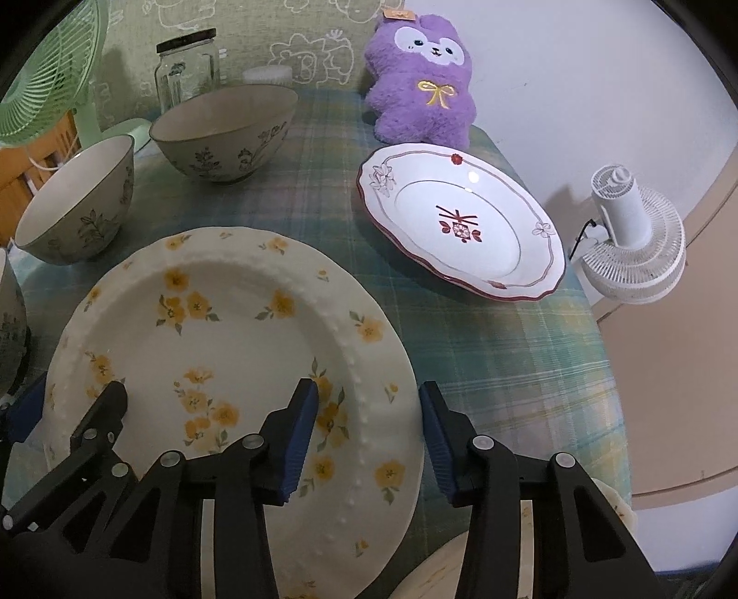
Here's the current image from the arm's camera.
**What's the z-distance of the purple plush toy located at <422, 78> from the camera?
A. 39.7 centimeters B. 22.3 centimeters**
B

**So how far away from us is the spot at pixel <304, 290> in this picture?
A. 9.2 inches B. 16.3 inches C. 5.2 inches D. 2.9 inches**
C

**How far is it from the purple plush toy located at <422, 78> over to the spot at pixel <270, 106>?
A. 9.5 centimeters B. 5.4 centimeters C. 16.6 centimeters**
C

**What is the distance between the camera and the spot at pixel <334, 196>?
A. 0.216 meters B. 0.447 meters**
A

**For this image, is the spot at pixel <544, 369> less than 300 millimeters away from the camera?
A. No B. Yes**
B

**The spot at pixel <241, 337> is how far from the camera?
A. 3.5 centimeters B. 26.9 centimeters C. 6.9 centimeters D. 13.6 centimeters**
D

